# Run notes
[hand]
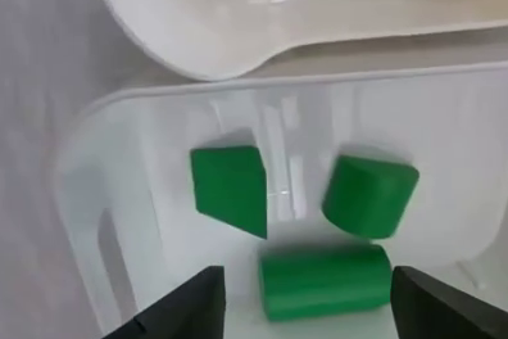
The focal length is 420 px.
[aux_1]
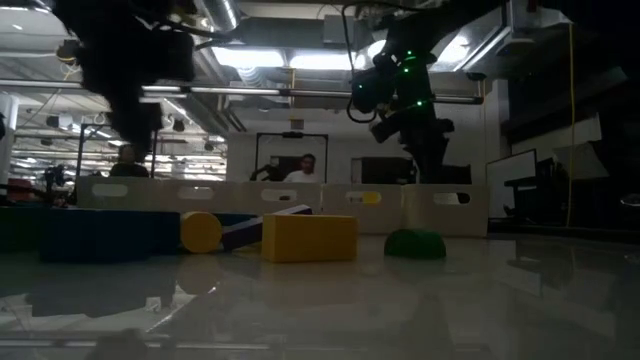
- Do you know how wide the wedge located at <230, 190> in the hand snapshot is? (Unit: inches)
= 1.3
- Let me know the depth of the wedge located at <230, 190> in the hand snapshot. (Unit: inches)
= 7.1
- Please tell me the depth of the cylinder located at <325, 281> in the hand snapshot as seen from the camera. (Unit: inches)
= 7.9
